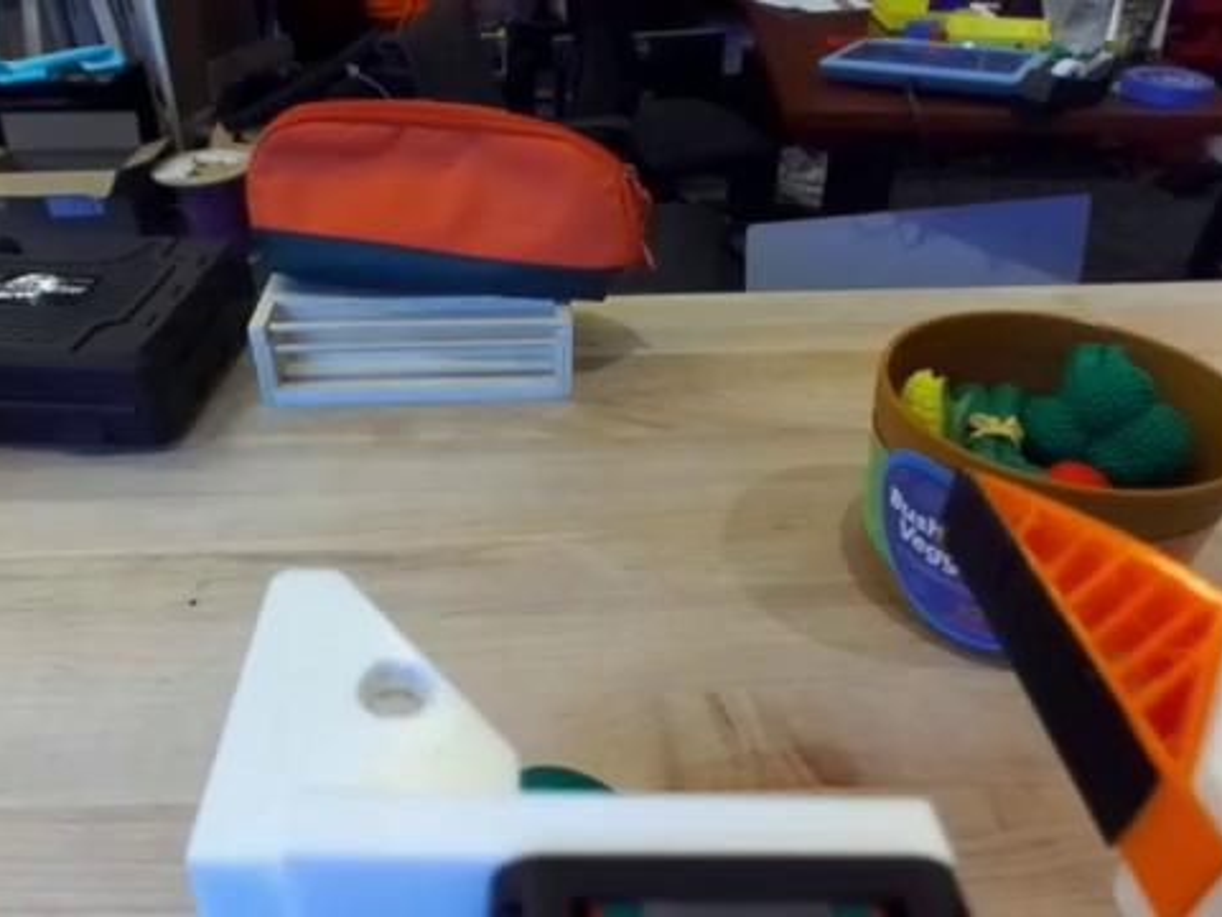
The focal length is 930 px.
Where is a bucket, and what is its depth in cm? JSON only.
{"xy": [989, 347], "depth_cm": 42.3}
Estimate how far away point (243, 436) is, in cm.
52.7
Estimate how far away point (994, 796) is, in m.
0.33
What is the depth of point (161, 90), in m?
3.02
